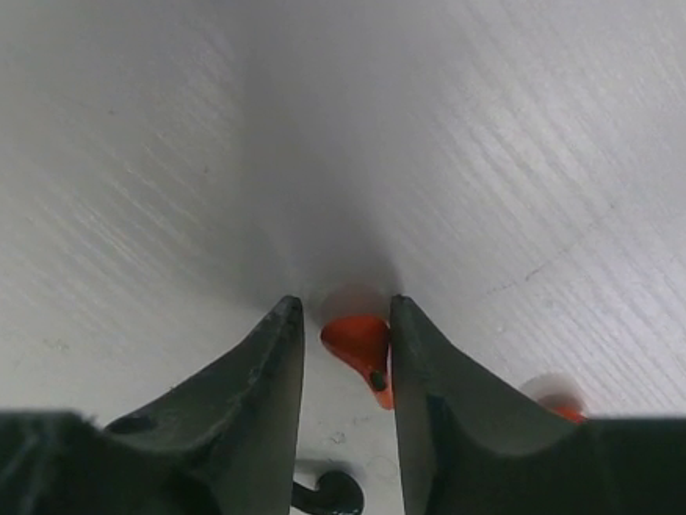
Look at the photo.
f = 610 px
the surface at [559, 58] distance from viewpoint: 12.1 centimeters
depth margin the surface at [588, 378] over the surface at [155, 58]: 4.1 centimeters
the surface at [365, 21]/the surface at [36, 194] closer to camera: the surface at [365, 21]
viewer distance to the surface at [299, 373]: 13.7 centimeters
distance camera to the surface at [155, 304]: 15.4 centimeters
